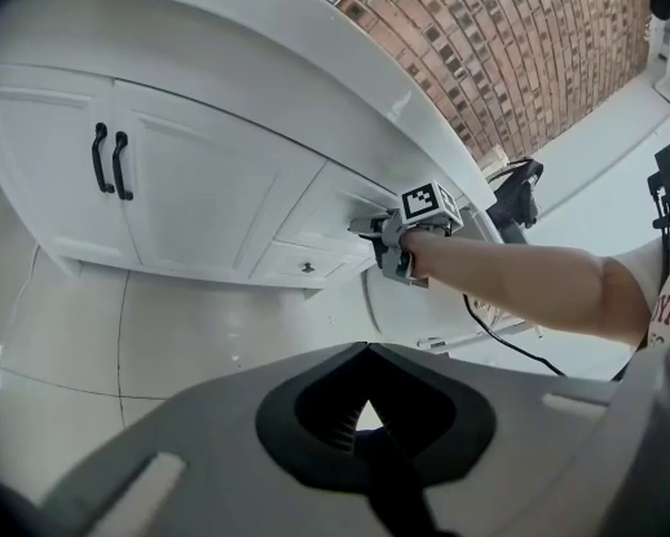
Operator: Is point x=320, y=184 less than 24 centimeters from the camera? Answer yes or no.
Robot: No
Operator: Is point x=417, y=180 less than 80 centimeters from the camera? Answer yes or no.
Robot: Yes
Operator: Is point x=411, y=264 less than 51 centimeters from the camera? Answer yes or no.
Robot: Yes
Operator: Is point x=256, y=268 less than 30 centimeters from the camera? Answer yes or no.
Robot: No
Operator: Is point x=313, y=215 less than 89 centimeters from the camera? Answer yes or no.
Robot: Yes
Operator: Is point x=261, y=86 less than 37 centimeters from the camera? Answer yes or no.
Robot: Yes
